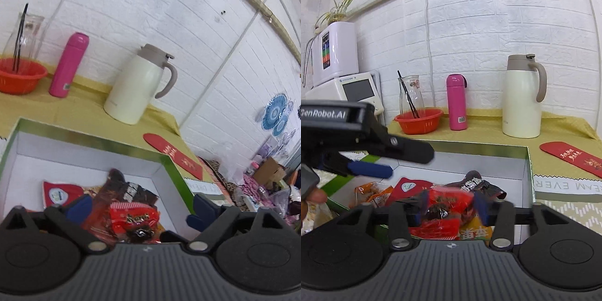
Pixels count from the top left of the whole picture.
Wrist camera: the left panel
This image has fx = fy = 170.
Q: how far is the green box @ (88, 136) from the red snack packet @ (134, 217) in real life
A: approximately 13.6 cm
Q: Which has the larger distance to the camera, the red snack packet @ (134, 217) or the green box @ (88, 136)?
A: the green box
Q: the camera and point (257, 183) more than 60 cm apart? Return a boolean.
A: true
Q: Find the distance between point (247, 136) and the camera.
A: approximately 103.3 cm
